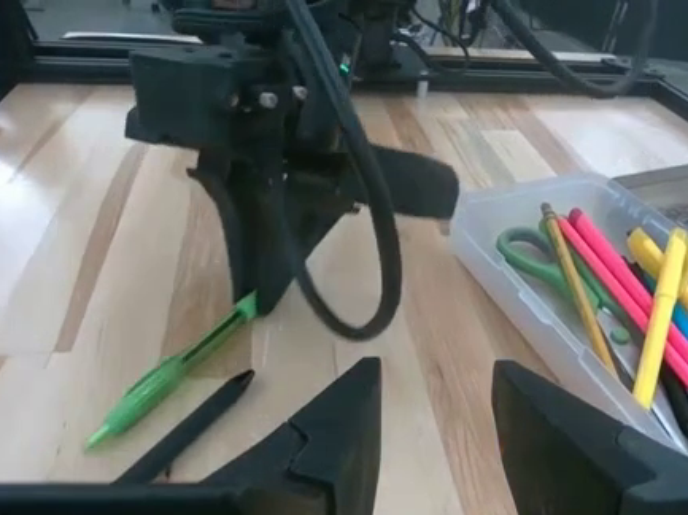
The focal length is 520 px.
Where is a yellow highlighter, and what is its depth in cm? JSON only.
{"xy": [645, 251], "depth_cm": 32.4}
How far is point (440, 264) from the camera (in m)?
0.346
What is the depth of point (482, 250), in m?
0.306
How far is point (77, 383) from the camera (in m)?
0.246
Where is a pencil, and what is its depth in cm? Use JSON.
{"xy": [564, 253], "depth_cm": 32.9}
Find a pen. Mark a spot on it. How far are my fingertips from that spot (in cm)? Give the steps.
Where the fingertips would meet: pixel (441, 379), depth: about 10.9 cm
Pen: pixel (151, 390), depth: about 23.8 cm
Ahead = object depth - fingertip depth = 23.8 - 10.9 = 12.9 cm
Right of the fingertips: about -12.1 cm
Down from the fingertips: about 2.7 cm
Total distance = sqrt(ahead^2 + right^2 + down^2) = sqrt(12.9^2 + (-12.1)^2 + 2.7^2) = 17.9 cm
